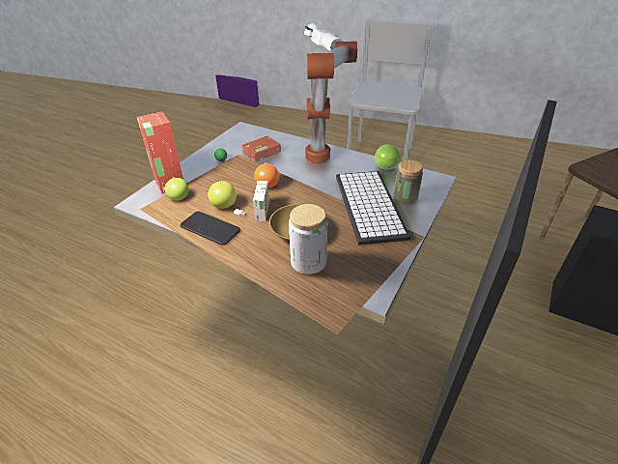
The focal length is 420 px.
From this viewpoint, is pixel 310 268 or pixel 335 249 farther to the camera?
pixel 335 249

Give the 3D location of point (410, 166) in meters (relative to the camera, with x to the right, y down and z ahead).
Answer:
(0.267, -0.171, 1.105)

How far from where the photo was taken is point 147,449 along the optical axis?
1505mm

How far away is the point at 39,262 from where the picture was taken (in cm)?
223.8

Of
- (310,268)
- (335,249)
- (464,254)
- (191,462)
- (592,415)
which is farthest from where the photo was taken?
(464,254)

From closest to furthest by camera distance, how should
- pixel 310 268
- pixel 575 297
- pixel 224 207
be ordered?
pixel 310 268, pixel 224 207, pixel 575 297

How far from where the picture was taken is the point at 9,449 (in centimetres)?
151.2

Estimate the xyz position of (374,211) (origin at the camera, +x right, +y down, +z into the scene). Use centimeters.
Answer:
(17.1, -5.4, 110.6)

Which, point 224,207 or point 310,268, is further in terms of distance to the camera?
point 224,207

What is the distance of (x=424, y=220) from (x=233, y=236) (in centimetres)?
49.2

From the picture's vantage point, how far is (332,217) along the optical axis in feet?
3.637

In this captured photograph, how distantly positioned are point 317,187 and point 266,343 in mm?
901

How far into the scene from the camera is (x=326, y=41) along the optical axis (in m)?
1.370

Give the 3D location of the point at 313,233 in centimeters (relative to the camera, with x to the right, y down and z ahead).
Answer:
(0.9, 0.3, 87.1)

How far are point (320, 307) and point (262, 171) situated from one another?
0.463 m

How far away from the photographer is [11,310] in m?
1.991

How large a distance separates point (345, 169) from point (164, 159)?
522 millimetres

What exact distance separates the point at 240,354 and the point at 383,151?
42.18 inches

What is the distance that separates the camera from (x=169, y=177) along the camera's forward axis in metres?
1.180

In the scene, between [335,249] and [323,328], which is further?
[323,328]

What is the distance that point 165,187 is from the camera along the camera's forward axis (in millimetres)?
1145

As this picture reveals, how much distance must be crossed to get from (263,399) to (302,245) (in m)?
0.993

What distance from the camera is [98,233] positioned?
95.10 inches
